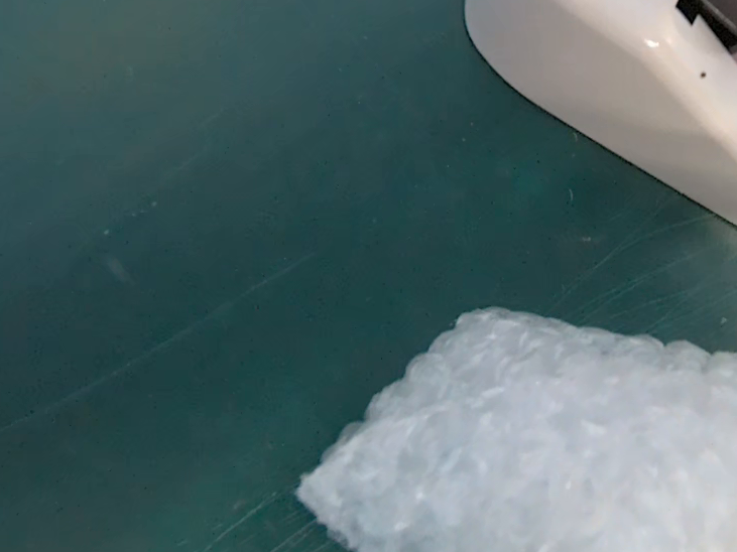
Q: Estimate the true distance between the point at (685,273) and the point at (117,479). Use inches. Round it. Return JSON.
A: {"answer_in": 5}
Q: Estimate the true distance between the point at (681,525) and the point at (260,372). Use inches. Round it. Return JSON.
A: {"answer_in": 4}
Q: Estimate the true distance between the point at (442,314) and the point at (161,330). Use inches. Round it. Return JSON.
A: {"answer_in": 2}
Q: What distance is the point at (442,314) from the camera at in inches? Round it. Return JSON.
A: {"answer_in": 7}
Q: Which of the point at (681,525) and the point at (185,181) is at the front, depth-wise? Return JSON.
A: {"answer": "point at (681,525)"}
